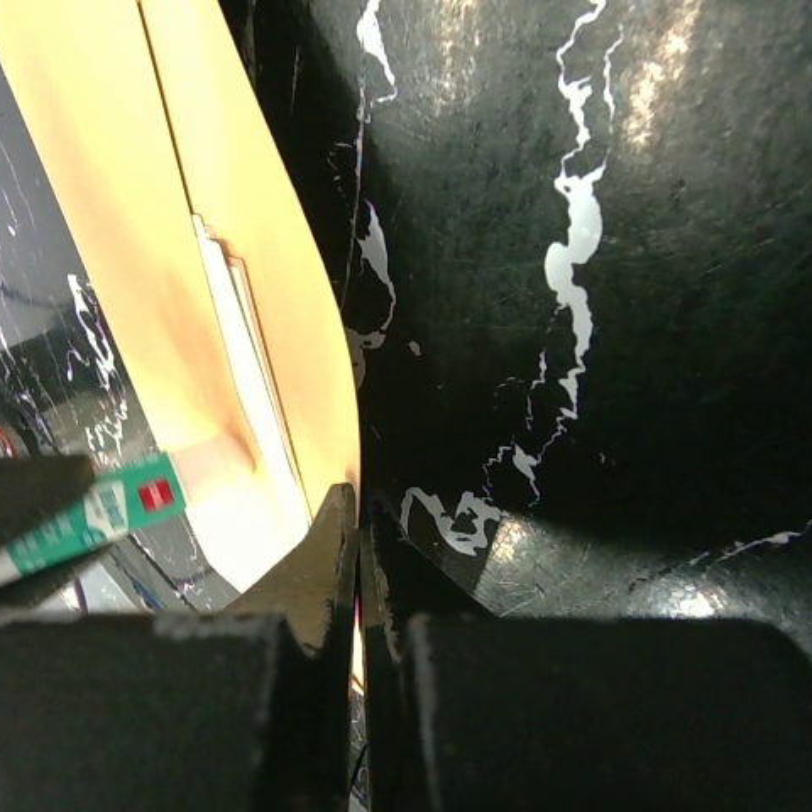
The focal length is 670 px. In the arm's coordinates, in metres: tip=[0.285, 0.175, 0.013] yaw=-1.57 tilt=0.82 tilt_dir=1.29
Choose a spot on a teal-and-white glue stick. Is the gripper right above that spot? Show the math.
Teal-and-white glue stick: pixel (131, 498)
Where the gripper would land: (380, 482)
Error right in the picture ≈ -0.063 m
Error up in the picture ≈ -0.025 m
Picture right, in the arm's axes = (cos(yaw), sin(yaw)) = (cos(-1.57), sin(-1.57)) = (0.001, -1.000)
Picture up, in the arm's axes = (-sin(yaw), cos(yaw)) = (1.000, 0.001)
Move = error right × picture right + error up × picture up = -0.063 × (0.001, -1.000) + (-0.025) × (1.000, 0.001) = (-0.025, 0.063) m
New position = tip + move = (0.285, 0.175) + (-0.025, 0.063) = (0.260, 0.238) m
Length of the move = √((-0.025)² + 0.063²) = 0.068 m
Lined up (within 0.02 m)? 0.068 ≥ 0.02, so no
